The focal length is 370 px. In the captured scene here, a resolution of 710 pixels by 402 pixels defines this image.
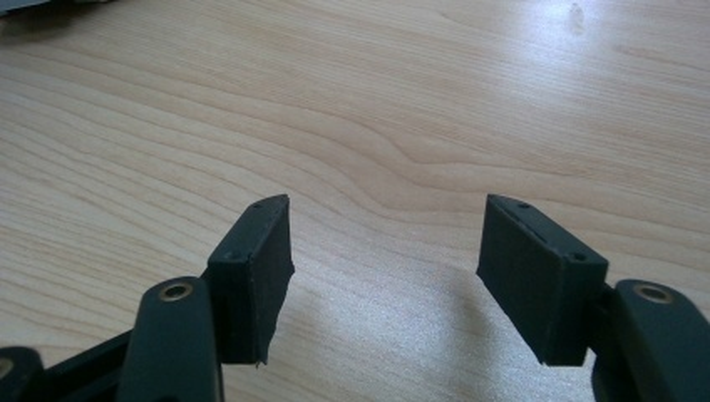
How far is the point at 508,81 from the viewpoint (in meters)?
0.174

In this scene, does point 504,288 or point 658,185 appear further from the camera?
point 658,185

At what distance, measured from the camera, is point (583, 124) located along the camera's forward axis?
156 mm

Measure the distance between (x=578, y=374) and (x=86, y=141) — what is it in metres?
0.212

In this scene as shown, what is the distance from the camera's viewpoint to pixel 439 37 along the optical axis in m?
0.196

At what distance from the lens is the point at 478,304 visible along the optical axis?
11.7 centimetres

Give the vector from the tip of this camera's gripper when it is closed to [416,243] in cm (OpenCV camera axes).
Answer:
(1.3, 0.9, 1.7)

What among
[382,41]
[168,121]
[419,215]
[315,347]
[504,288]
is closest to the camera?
[504,288]

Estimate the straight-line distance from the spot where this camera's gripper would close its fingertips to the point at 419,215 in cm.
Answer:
2.8

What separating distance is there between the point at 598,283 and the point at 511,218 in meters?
0.022

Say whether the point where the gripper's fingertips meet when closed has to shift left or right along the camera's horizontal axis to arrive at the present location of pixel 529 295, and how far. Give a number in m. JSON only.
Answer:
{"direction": "right", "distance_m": 0.029}

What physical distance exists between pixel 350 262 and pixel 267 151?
2.50 inches

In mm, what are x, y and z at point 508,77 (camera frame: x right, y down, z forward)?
(74, -59, 175)

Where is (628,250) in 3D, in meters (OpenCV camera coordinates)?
(0.095, 0.017, 0.125)

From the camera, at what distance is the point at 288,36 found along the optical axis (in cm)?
20.3

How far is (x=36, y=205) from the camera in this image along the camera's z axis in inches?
5.79

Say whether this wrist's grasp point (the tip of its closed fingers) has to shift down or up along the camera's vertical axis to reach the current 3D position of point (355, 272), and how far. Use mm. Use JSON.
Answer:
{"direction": "down", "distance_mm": 18}

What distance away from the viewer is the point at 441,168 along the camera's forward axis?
147 millimetres

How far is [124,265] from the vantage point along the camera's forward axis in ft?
0.427

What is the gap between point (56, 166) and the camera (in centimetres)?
15.8

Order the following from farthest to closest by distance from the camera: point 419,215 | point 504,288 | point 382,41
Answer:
point 382,41 → point 419,215 → point 504,288

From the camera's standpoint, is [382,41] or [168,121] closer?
[168,121]

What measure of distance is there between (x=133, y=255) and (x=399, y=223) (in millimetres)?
98

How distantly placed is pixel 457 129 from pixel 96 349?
0.143m

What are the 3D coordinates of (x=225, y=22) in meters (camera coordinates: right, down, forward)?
(-0.077, -0.106, 0.215)

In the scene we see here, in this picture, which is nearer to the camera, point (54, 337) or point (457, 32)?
point (54, 337)

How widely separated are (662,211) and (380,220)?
0.337 ft
